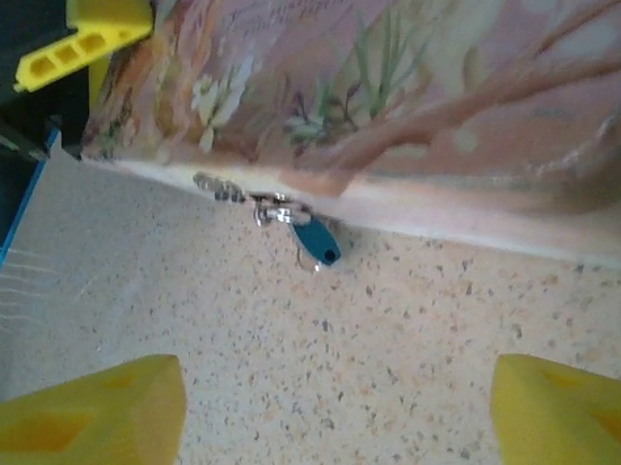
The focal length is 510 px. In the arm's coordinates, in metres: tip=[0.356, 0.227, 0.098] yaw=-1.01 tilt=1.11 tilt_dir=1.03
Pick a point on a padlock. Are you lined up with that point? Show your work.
Padlock: at (321, 241)
Where the gripper would land if lowered straight down: (536, 404)
Error right in the image ~ -0.073 m
Error up in the image ~ 0.067 m
Image right, in the arm's axes = (cos(yaw), sin(yaw)) = (cos(-1.01), sin(-1.01)) = (0.532, -0.847)
Image up, in the arm's axes = (-sin(yaw), cos(yaw)) = (0.847, 0.532)
Move = error right * image right + error up * image up = -0.073 * (0.532, -0.847) + 0.067 * (0.847, 0.532) = (0.018, 0.097) m
Goal = tip + move = (0.356, 0.227) + (0.018, 0.097) = (0.374, 0.324) m
Length of the move = sqrt(0.018**2 + 0.097**2) = 0.099 m
Lined up (within 0.02 m)? 0.099 >= 0.02, so no
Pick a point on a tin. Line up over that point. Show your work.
Tin: at (459, 28)
Where the gripper would land if lowered straight down: (536, 404)
Error right in the image ~ 0.034 m, after correcting for the viewing angle (in raw pixels, the point is left of the landing spot)
Error up in the image ~ 0.063 m
Image right, in the arm's axes = (cos(yaw), sin(yaw)) = (cos(-1.01), sin(-1.01)) = (0.532, -0.847)
Image up, in the arm's axes = (-sin(yaw), cos(yaw)) = (0.847, 0.532)
Move = error right * image right + error up * image up = 0.034 * (0.532, -0.847) + 0.063 * (0.847, 0.532) = (0.071, 0.005) m
Goal = tip + move = (0.356, 0.227) + (0.071, 0.005) = (0.427, 0.232) m
Length of the move = sqrt(0.071**2 + 0.005**2) = 0.071 m
Lined up before the move (within 0.02 m)? 0.071 >= 0.02, so no
